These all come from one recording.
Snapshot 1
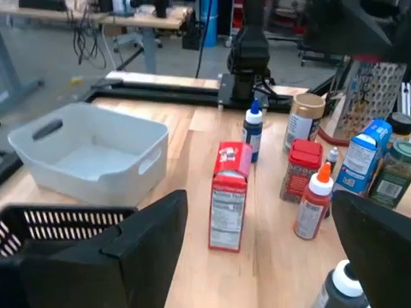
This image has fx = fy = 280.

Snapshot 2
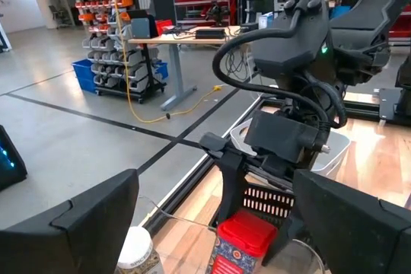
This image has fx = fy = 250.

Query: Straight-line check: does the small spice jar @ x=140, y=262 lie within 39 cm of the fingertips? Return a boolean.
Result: True
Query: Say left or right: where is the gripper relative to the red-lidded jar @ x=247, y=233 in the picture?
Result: Left.
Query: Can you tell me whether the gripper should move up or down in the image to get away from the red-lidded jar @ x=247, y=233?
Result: Up.
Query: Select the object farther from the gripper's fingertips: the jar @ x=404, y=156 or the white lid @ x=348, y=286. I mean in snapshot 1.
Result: The jar.
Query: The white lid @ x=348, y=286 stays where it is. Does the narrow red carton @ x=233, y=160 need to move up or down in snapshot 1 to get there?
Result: Down.
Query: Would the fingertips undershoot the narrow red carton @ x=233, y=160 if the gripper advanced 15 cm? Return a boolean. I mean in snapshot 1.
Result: True
